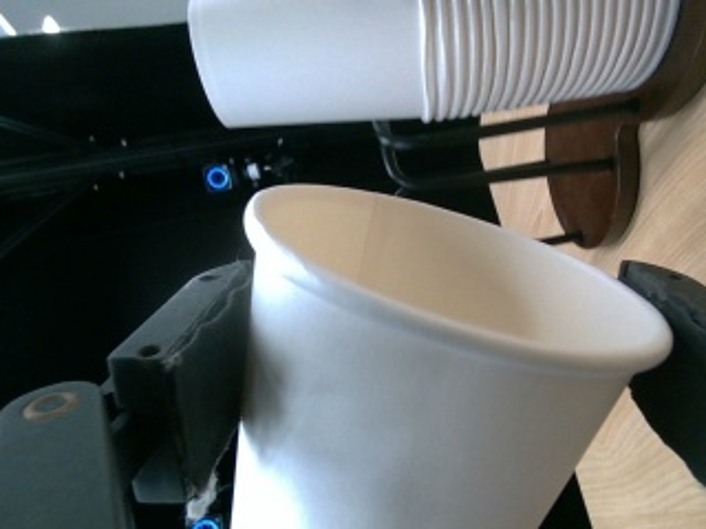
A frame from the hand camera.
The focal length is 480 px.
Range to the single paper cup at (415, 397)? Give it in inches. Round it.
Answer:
2 inches
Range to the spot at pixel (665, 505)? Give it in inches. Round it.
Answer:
10 inches
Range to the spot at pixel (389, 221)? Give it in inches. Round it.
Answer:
5 inches
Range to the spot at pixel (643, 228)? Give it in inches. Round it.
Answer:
9 inches
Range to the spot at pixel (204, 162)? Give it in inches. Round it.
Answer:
59 inches
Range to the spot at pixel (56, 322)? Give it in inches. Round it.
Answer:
58 inches
